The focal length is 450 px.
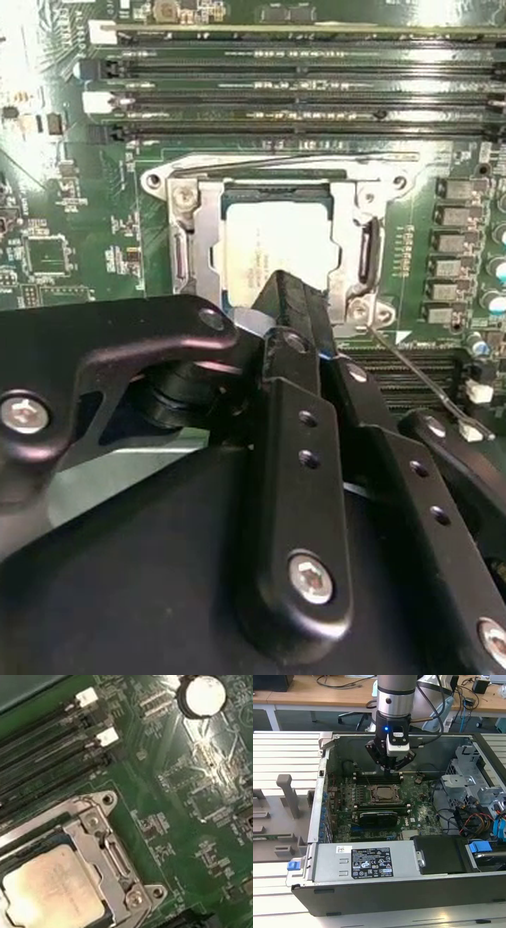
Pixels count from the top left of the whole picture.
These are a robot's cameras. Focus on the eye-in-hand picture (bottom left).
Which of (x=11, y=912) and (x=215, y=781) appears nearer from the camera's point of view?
(x=11, y=912)

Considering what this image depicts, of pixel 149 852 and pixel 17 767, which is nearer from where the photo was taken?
pixel 17 767

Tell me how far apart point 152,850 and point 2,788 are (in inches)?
3.32

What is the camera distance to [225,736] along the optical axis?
0.24 meters

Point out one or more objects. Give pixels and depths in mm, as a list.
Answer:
- cpu (51, 899): 225 mm
- motherboard (224, 794): 246 mm

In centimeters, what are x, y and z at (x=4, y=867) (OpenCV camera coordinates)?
(-6.1, 3.3, 22.2)

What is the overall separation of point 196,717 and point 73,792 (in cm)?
7.4

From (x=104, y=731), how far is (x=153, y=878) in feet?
0.28

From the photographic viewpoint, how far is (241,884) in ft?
0.83

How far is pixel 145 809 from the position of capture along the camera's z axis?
0.781 feet

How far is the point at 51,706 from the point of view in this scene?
220 mm

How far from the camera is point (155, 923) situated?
0.810 feet

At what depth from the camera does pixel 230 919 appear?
255 millimetres

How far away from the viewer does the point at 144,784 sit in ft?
0.78

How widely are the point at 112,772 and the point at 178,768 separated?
34 mm

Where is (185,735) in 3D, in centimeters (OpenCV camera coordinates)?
(3.0, -3.4, 23.8)

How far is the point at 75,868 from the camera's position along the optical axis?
226 mm
